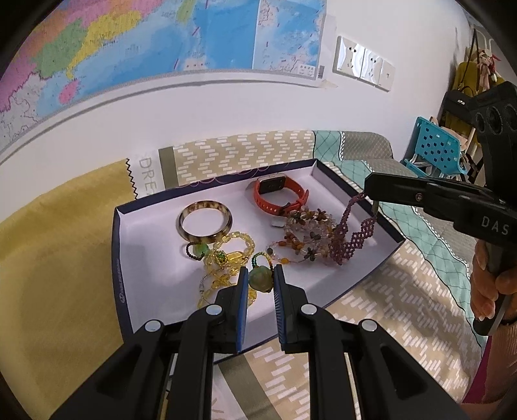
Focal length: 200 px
1. What would you say the width of the orange watch is?
A) 21.8cm
B) 6.6cm
C) 12.0cm
B) 6.6cm
